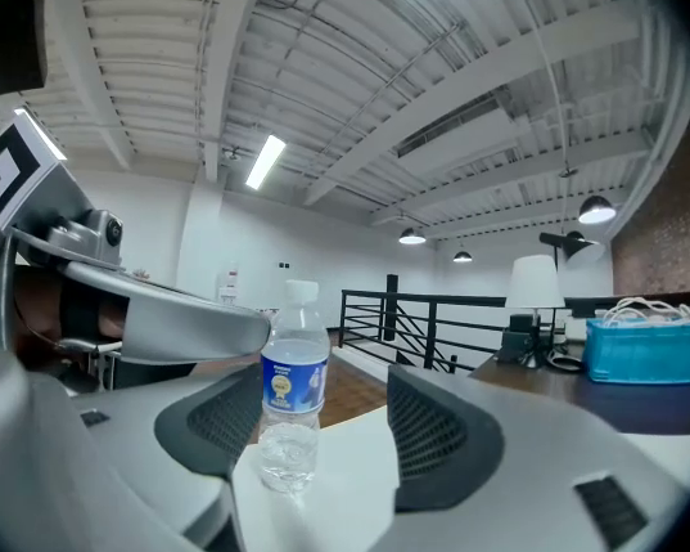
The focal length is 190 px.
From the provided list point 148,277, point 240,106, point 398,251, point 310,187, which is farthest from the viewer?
point 398,251

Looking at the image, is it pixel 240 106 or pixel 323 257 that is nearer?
pixel 240 106

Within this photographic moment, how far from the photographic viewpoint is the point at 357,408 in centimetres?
159.3

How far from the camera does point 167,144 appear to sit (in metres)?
1.80

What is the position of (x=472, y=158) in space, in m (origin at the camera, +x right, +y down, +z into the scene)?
(1.617, -1.422, 1.983)

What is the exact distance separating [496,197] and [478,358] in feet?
11.15

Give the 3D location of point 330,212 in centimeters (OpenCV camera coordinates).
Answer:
(-28.1, -130.3, 387.1)

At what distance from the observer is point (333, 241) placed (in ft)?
12.84

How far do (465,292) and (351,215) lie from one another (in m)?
3.64

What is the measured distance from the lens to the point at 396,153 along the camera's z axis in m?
2.39

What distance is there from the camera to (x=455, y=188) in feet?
9.39

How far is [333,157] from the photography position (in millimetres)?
2544

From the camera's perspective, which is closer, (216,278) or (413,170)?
(413,170)

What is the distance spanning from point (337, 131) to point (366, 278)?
3.01 meters

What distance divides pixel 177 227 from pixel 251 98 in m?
2.24

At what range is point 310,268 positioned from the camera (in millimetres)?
3643

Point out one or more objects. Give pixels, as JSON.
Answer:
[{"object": "bottle", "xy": [293, 396]}]

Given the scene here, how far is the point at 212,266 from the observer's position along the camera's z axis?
2623mm
